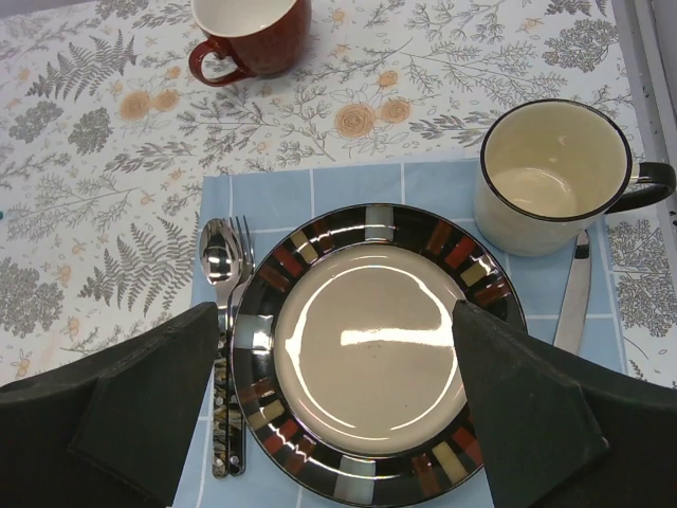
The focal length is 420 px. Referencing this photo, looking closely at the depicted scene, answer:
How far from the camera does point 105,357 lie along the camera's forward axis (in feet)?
0.304

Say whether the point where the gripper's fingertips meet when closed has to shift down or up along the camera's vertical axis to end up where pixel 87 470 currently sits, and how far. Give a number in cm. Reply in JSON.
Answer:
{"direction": "down", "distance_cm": 1.8}

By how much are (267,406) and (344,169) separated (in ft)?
0.687

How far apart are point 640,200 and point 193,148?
15.78 inches

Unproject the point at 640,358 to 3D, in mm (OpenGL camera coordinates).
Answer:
(216, -71, -295)

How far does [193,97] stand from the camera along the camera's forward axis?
1.505 ft

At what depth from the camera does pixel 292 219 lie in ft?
1.244

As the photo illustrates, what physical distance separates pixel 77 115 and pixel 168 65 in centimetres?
12.5

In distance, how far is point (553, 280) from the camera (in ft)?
1.045

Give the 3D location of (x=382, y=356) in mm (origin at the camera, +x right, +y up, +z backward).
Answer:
(34, -75, -322)

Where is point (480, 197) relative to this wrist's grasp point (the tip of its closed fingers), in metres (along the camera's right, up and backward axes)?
(0.101, 0.062, -0.142)

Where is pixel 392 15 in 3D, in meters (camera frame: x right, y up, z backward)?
(0.057, 0.257, -0.435)

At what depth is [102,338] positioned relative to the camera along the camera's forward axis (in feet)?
1.282

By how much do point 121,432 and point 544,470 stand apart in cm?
8.6

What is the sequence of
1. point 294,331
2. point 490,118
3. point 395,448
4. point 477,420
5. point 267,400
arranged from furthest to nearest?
point 490,118 > point 294,331 > point 267,400 > point 395,448 > point 477,420

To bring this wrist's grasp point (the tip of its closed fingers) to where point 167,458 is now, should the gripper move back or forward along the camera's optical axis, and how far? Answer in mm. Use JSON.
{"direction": "back", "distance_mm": 44}

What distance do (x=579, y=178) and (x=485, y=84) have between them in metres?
0.143

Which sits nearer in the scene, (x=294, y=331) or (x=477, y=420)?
(x=477, y=420)

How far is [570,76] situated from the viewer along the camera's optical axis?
1.222 ft

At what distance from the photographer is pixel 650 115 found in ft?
1.150

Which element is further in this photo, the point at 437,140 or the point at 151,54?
the point at 151,54

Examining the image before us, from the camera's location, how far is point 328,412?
317 millimetres

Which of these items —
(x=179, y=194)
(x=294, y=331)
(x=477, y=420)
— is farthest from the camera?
(x=179, y=194)

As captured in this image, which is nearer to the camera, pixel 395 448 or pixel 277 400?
pixel 395 448

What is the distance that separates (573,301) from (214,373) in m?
0.291

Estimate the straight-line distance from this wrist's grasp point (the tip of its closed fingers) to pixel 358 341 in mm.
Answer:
187

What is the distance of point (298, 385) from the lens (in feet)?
1.070
